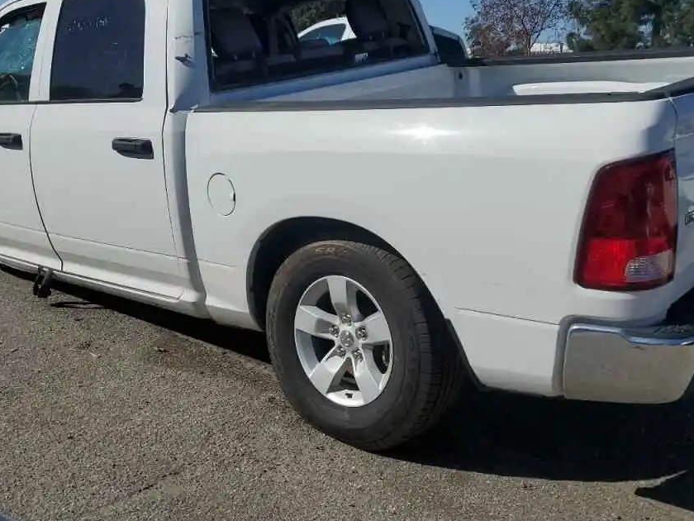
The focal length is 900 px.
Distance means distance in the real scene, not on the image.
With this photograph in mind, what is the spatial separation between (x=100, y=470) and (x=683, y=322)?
2.14 meters

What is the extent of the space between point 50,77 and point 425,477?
9.09ft

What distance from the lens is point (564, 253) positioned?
2.78m

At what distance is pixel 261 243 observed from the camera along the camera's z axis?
367 cm

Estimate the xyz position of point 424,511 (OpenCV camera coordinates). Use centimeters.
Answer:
(26, 86, 316)

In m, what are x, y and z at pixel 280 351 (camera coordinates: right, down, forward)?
(-0.27, 0.37, 3.67)

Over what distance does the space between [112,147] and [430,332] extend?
1829 mm

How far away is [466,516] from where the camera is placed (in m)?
3.13

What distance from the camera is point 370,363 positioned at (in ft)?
11.3

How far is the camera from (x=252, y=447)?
360 centimetres

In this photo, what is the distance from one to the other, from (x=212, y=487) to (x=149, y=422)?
631 mm

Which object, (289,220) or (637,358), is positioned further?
(289,220)

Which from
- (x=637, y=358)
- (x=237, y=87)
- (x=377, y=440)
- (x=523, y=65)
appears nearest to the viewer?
(x=637, y=358)

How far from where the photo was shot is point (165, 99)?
12.8 feet

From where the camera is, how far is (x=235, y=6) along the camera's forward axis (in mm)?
4228

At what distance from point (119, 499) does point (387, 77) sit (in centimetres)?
257

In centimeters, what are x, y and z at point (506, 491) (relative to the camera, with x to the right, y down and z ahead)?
(57, 83, 331)

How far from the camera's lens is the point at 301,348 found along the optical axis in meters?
3.62

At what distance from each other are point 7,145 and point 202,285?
156 cm

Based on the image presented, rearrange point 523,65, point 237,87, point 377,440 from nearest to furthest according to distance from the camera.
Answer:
point 377,440
point 237,87
point 523,65

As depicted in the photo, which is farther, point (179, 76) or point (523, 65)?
point (523, 65)

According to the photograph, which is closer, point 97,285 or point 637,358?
point 637,358

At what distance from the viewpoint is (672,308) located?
115 inches
